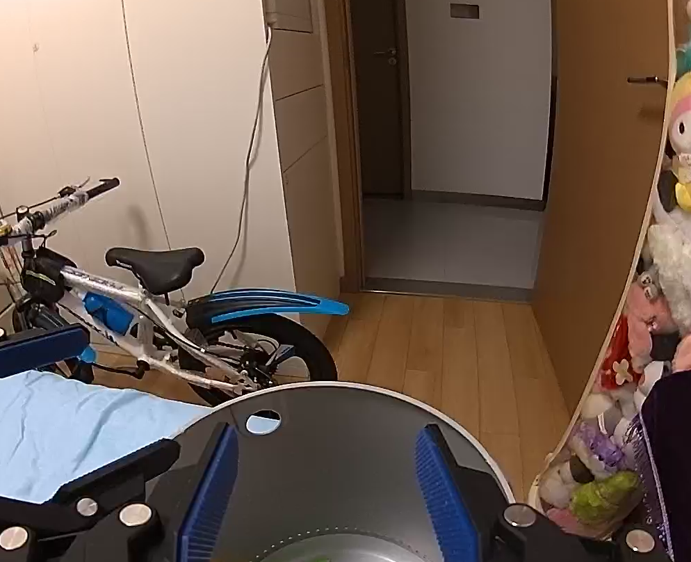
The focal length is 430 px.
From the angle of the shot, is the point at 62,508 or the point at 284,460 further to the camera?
the point at 284,460

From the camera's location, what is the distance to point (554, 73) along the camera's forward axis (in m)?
2.255

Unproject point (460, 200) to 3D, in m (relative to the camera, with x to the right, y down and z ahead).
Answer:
(0.782, -0.556, 2.822)

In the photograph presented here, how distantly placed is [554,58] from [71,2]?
8.375 ft

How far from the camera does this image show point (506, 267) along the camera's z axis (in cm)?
202.3

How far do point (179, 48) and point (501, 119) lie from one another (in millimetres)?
2149

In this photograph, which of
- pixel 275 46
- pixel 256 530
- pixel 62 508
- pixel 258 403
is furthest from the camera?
pixel 275 46

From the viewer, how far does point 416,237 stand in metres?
2.330

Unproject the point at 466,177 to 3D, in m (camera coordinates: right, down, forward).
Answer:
(0.802, -0.703, 2.729)

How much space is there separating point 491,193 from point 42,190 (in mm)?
2570

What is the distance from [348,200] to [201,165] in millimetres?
717

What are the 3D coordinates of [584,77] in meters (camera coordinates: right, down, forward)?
(0.719, -0.631, 1.040)

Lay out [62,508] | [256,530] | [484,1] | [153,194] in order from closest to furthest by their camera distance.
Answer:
[62,508] < [256,530] < [153,194] < [484,1]

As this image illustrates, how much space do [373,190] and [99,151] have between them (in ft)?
6.581

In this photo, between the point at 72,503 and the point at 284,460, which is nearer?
the point at 72,503

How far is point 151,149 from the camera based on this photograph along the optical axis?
1.076 m

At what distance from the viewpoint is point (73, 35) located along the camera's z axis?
3.010ft

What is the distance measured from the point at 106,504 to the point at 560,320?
58.78 inches

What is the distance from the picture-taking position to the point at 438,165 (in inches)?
106.95

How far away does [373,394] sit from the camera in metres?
0.264

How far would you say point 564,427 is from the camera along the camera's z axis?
1.150m

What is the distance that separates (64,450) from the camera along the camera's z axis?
545 millimetres

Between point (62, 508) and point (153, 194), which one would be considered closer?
point (62, 508)
